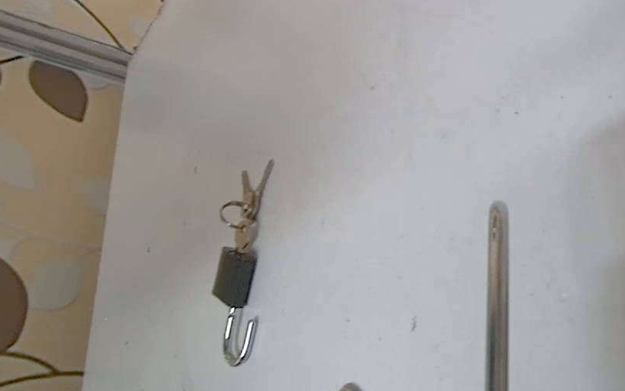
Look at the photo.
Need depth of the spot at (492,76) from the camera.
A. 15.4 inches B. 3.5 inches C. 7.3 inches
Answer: C
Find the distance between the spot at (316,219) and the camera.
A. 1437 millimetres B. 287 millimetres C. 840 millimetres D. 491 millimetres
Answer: B
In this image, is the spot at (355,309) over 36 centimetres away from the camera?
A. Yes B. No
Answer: B
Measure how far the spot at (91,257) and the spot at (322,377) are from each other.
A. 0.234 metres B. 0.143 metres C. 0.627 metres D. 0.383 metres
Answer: C
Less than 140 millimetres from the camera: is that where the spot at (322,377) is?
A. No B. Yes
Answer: A
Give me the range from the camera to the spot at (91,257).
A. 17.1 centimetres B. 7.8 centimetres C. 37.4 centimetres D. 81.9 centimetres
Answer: D
